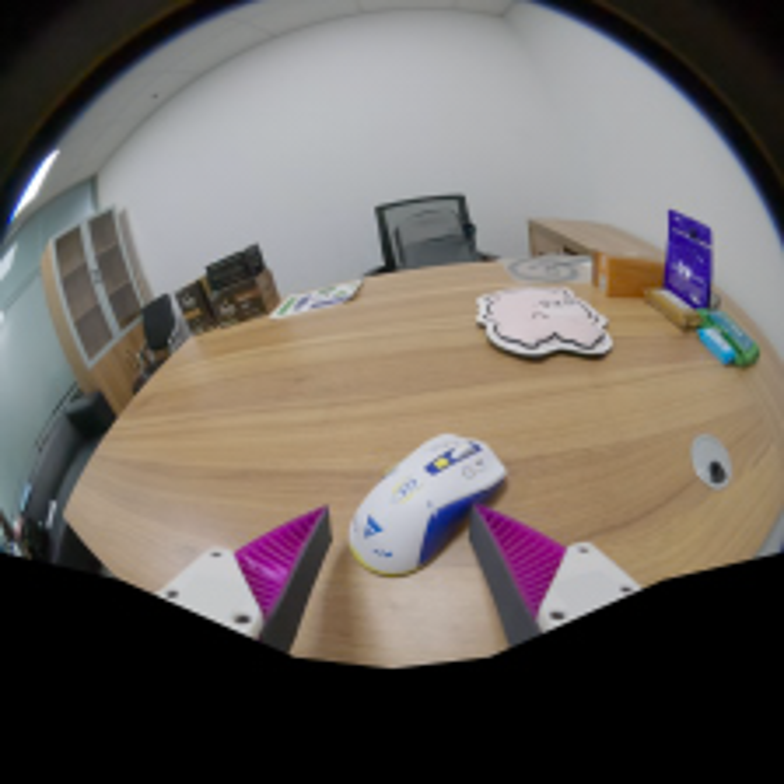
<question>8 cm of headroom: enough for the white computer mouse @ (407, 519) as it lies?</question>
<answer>Yes.</answer>
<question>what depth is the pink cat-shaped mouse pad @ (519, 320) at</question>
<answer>Around 38.5 cm.</answer>
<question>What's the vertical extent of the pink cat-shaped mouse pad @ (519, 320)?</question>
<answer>Its top is 1.5 cm up.</answer>
